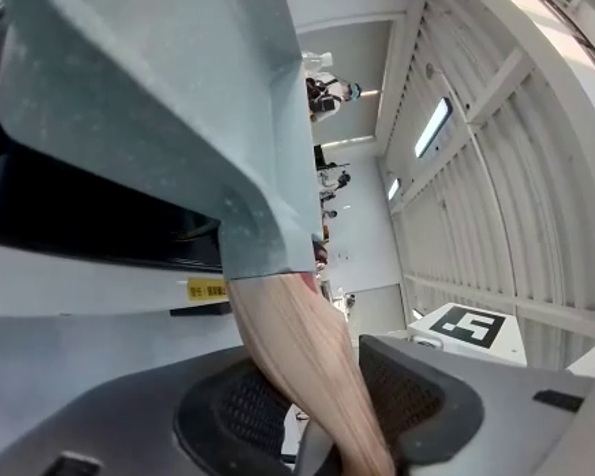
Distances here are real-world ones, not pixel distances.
The direct distance between the point at (x=437, y=128) and the point at (x=412, y=53) works out to 6.1 ft.
The z-distance from the camera to the point at (x=412, y=53) is 8.0 ft.
The point at (x=370, y=83) is at a depth of 11.2 ft.
Measured from the camera, the point at (x=355, y=273) is 15.6 ft away.
